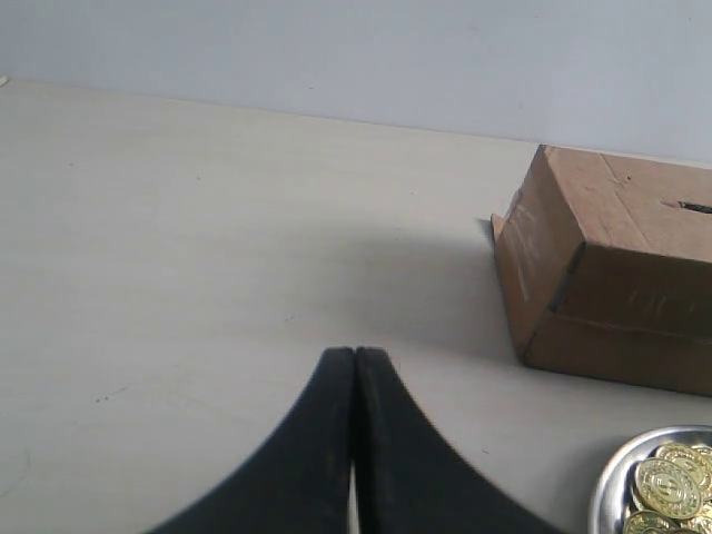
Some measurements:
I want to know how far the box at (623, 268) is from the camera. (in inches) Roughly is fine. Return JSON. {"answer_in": 12}
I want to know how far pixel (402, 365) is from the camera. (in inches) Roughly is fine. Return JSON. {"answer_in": 14}
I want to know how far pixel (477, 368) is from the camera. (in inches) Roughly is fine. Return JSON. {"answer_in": 14}
